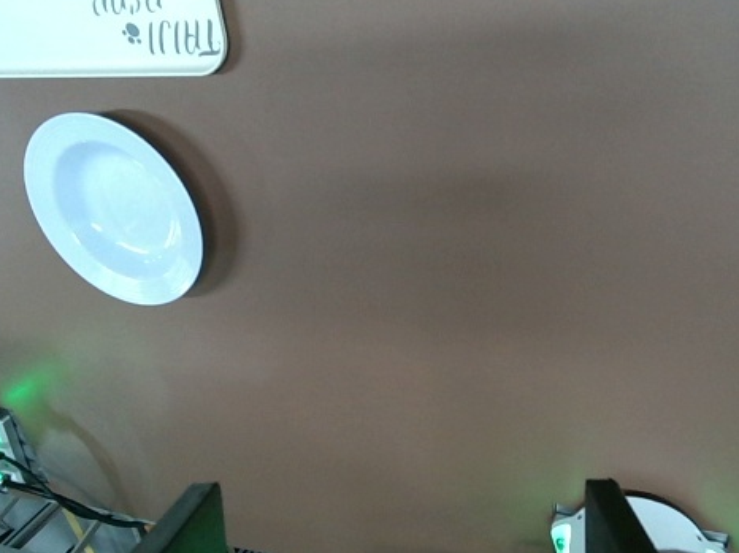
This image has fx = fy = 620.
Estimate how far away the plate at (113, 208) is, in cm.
61.7
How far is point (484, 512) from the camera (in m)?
0.735
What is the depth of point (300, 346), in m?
0.698
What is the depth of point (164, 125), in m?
0.614
